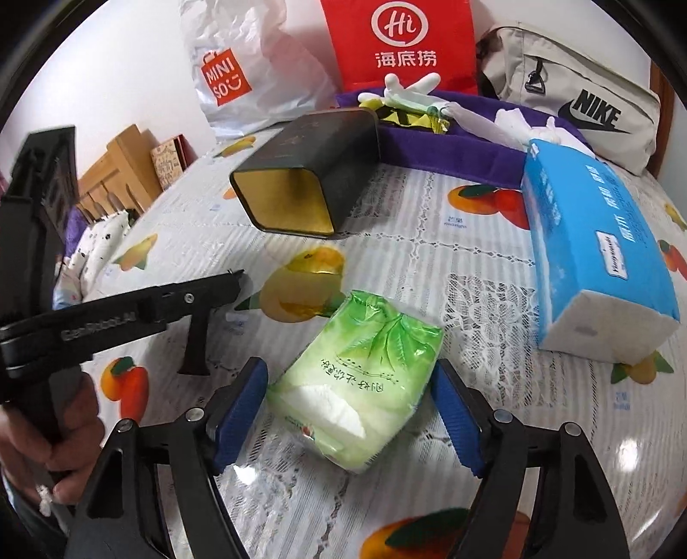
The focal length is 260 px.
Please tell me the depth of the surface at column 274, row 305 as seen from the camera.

about 16.4 cm

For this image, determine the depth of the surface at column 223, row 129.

about 39.6 cm

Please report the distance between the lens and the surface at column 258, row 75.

about 28.1 cm

